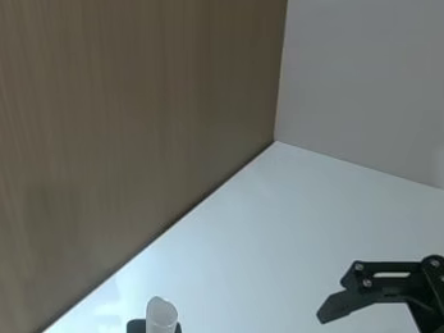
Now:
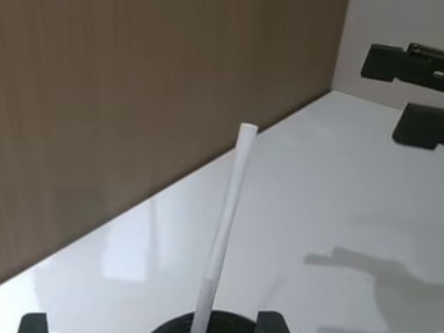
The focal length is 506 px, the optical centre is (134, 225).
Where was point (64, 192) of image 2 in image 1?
[32, 289]
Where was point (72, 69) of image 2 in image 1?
[28, 187]
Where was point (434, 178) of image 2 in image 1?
[368, 230]
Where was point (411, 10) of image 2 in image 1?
[335, 74]
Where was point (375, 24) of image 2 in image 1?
[305, 85]
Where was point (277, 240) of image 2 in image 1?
[230, 310]
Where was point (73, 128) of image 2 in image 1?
[34, 235]
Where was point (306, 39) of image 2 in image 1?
[244, 104]
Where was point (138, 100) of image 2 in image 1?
[92, 196]
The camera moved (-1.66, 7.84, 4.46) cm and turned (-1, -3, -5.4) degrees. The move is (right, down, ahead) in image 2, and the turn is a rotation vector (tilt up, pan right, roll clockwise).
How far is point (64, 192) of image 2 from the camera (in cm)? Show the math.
Same point in image 1: (32, 289)
Lens distortion: small
Without the rotation = (32, 289) rotated by (1, 3, 5.4) degrees = (54, 271)
Disparity in y = 271 - 192 = 79 px
Pixels from centre = 271 - 225 = 46 px
Depth = (focal length · move down - pixels from centre · move ahead) / disparity = (506 · 7.84 - 46 · 4.46) / 79 = (3967.04 - 205.16) / 79 = 3761.88 / 79 = 47.6 cm
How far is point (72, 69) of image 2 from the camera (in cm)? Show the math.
Same point in image 1: (28, 187)
Lens distortion: small
Without the rotation = (28, 187) rotated by (1, 3, 5.4) degrees = (60, 170)
Disparity in y = 170 - 69 = 101 px
Pixels from centre = 170 - 225 = -55 px
Depth = (focal length · move down - pixels from centre · move ahead) / disparity = (506 · 7.84 - (-55) · 4.46) / 101 = (3967.04 - (-245.3)) / 101 = 4212.34 / 101 = 41.7 cm
